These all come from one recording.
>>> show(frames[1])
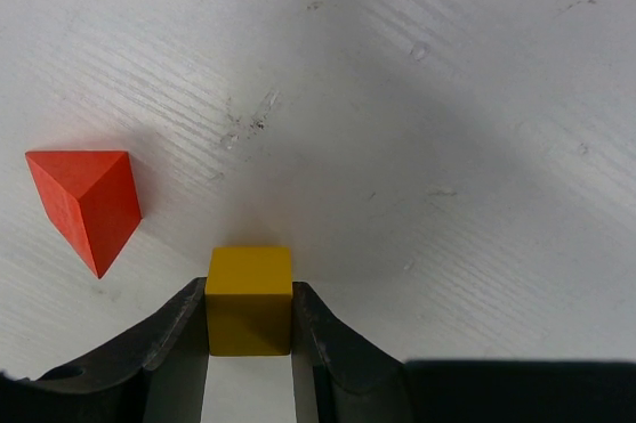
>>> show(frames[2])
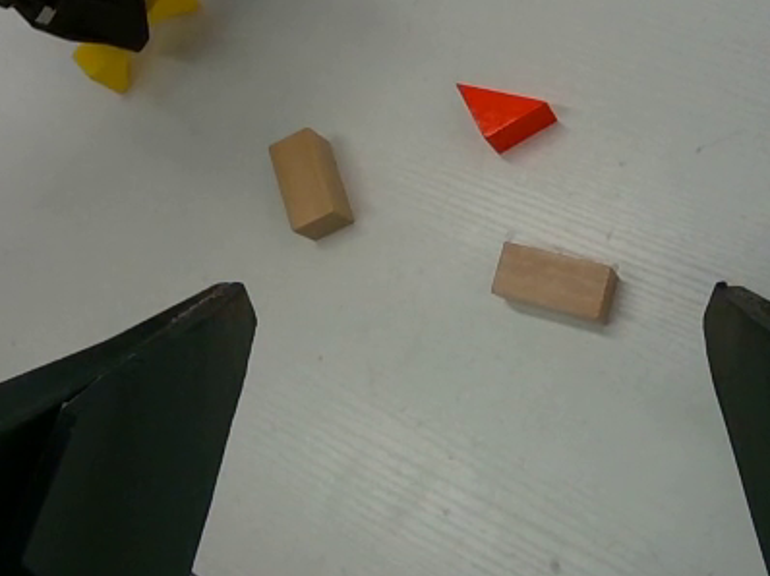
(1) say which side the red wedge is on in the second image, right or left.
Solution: right
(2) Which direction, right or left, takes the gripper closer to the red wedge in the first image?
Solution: left
